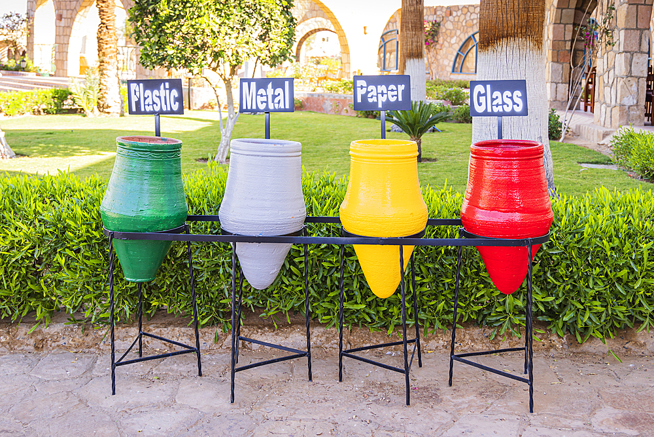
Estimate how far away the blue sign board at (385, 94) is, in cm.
234.0
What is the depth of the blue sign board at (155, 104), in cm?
253.5
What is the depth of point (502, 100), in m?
2.32
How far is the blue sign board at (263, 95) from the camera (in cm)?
236.9
